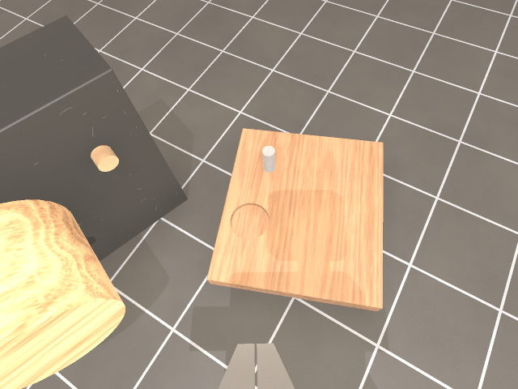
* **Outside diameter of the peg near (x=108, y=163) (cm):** 0.9
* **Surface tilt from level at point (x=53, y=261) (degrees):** 45
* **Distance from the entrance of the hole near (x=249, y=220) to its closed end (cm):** 0.3
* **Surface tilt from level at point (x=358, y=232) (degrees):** 0
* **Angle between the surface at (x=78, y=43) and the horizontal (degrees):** 0
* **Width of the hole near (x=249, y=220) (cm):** 2.4
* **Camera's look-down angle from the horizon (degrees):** 63
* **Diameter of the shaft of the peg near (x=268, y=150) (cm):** 0.8
